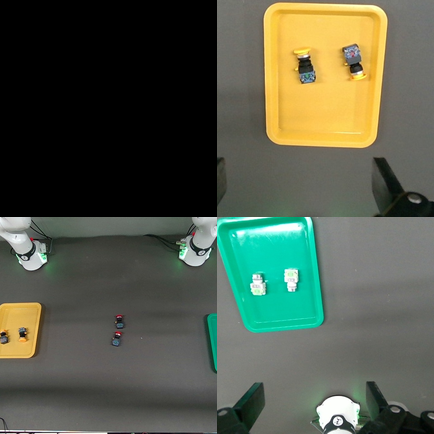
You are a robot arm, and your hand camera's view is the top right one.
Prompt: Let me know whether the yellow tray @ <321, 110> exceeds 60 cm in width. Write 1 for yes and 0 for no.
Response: 0

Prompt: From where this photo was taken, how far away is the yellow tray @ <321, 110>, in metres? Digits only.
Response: 0.618

